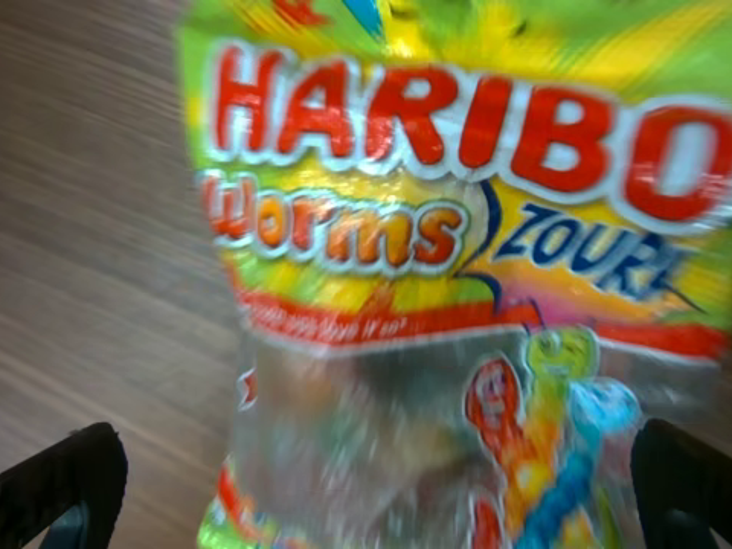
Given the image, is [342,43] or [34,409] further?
[34,409]

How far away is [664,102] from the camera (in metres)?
0.10

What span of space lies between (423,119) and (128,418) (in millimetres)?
151

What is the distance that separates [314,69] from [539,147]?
5.0 centimetres

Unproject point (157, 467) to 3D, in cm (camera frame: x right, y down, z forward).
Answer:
(-7.7, 7.1, 18.4)

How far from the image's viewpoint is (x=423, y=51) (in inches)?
4.02

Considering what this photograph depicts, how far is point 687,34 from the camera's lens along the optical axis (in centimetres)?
9.5

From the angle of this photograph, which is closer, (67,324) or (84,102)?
(84,102)

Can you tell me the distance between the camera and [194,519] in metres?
0.19

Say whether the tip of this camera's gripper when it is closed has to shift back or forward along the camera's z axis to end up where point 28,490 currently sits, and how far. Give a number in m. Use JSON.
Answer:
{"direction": "back", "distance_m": 0.024}

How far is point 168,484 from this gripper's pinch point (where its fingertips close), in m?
0.12

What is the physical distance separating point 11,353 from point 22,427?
0.03 metres

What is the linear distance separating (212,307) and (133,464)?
7.9 centimetres

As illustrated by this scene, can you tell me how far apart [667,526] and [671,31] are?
0.09 m

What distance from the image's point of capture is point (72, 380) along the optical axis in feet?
0.60

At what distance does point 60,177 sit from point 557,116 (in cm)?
14.6

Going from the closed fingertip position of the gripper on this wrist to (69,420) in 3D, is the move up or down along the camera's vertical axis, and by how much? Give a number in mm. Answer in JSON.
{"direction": "down", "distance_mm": 21}

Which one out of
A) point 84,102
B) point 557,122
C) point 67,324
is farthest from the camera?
point 67,324

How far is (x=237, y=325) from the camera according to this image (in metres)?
0.16

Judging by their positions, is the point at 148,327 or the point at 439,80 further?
the point at 148,327

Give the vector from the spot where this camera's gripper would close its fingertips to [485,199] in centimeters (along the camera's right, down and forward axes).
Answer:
(2.3, -5.0, 0.9)

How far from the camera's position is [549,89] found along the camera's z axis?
9.9 cm

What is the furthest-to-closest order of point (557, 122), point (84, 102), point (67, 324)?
point (67, 324)
point (84, 102)
point (557, 122)

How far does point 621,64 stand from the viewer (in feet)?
0.32

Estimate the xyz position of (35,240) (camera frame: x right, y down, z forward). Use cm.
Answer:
(-11.0, -1.1, 16.7)

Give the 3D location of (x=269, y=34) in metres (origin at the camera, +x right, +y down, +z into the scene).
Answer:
(-0.021, -0.052, 0.108)

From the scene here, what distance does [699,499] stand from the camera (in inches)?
2.84
